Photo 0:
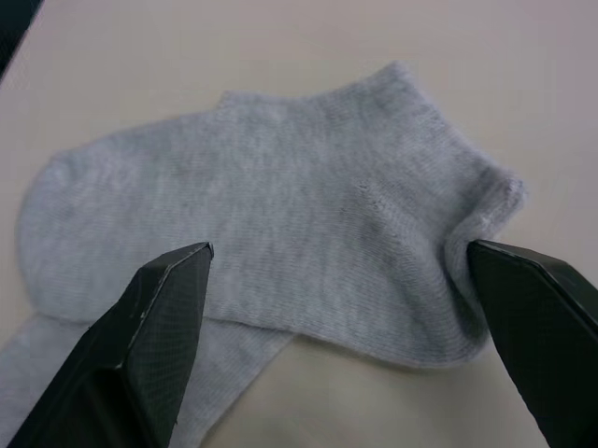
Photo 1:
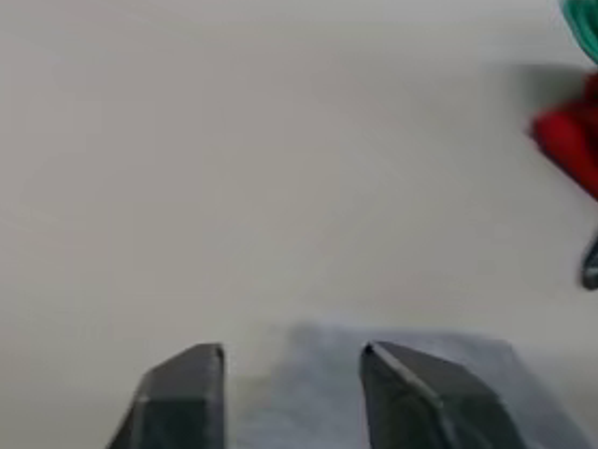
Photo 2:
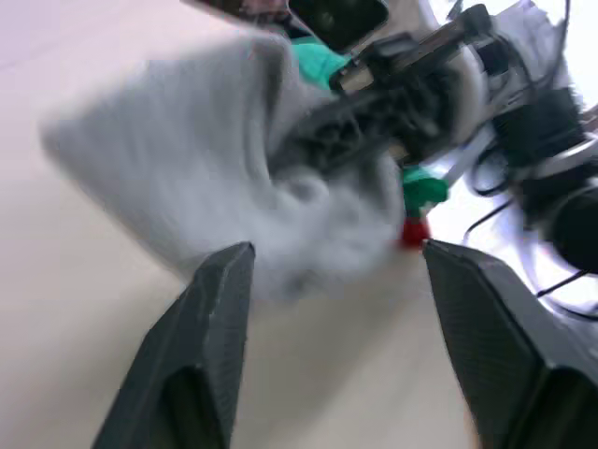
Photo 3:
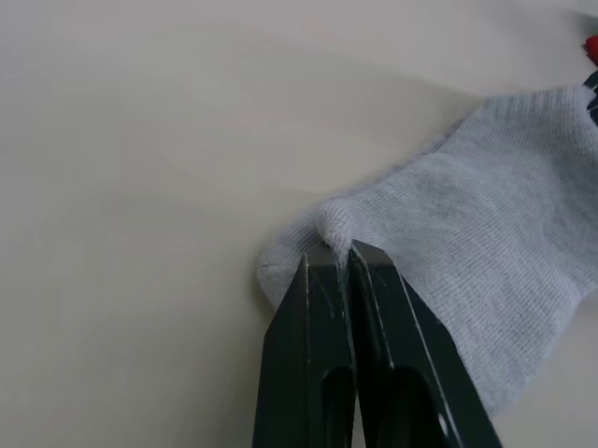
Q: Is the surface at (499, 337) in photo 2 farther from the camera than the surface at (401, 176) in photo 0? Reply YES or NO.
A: NO
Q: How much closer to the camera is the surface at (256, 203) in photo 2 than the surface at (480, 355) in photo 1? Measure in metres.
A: 0.109 meters
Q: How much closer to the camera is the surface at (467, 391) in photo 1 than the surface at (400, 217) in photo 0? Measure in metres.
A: 0.027 meters
